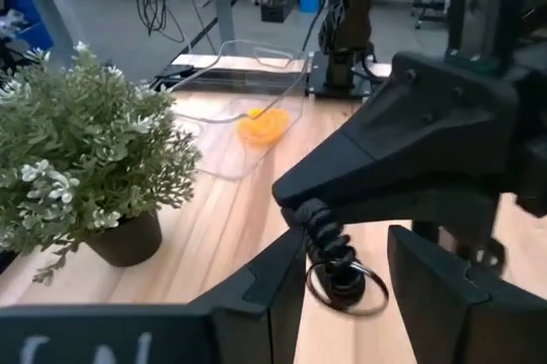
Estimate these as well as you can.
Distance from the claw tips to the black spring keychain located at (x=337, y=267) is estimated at 1.1 cm.
